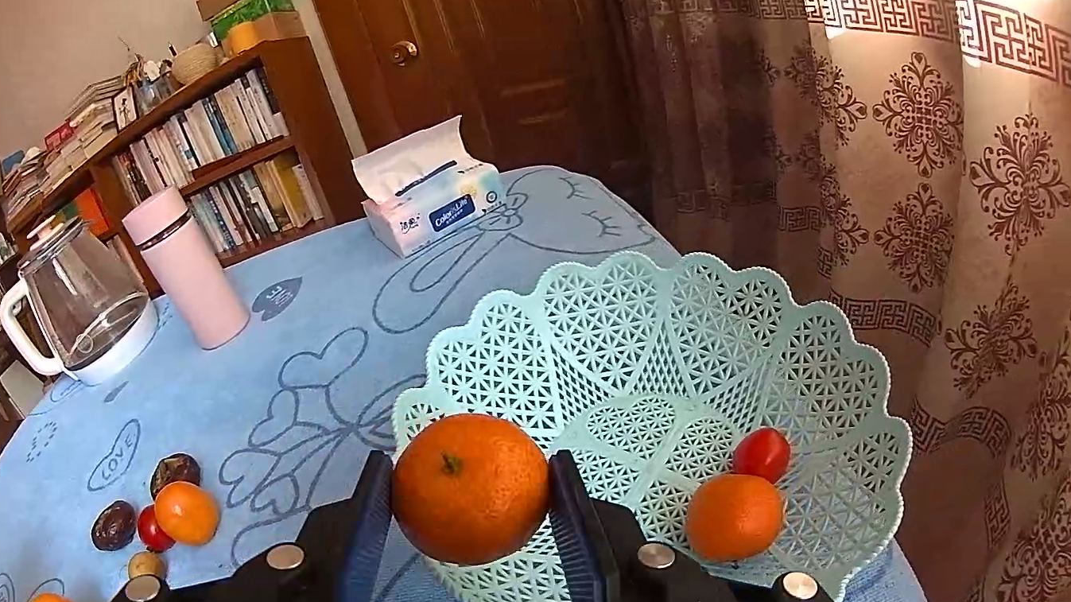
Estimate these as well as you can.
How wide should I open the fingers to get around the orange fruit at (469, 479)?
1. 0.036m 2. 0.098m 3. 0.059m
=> 1
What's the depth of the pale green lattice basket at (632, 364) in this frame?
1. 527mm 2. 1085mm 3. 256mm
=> 3
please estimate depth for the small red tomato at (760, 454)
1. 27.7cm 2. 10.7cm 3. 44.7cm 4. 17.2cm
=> 4
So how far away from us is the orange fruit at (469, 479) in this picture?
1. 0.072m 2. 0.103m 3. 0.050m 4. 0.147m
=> 2
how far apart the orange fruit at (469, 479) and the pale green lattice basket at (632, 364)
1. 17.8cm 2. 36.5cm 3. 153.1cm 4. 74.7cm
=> 1
